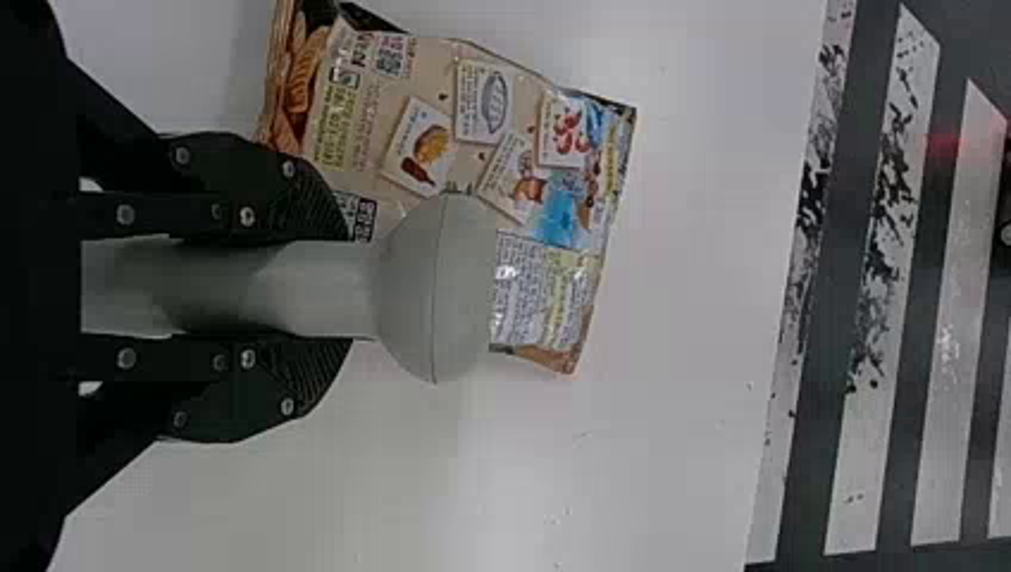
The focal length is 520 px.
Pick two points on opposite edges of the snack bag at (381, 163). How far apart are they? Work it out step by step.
True span ≈ 19.2 cm
Endpoints: (260, 123), (606, 238)
Apparent span = √((606 − 260)² + (238 − 123)²) = 365 px
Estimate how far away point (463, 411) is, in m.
0.309
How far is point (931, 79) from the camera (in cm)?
231.2
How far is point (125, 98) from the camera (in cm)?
22.0
